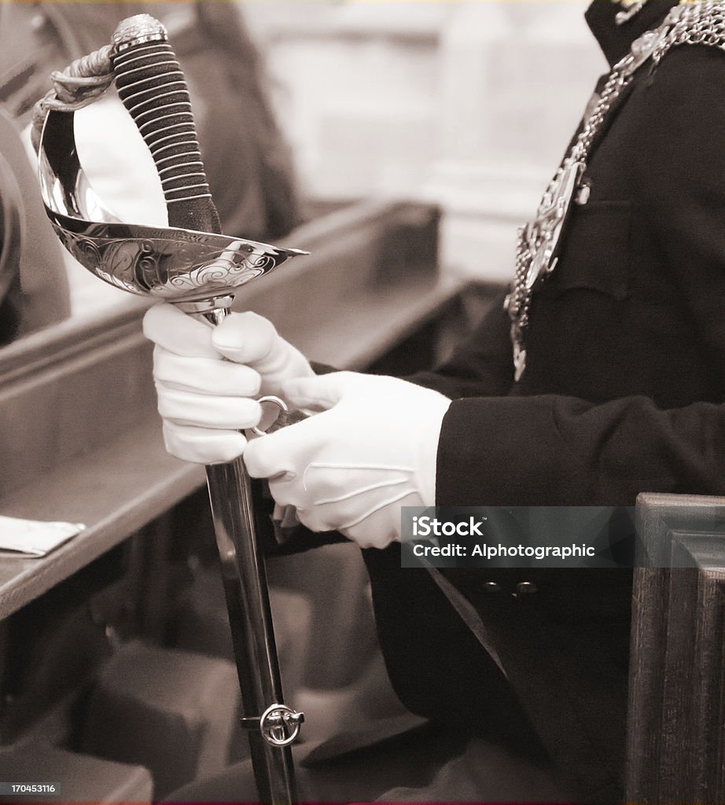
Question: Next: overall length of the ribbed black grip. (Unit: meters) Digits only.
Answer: 0.131

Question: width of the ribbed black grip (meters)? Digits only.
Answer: 0.031

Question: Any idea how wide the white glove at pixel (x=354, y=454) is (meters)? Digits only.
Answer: 0.116

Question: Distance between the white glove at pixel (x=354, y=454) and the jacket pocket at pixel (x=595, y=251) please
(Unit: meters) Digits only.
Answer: 0.216

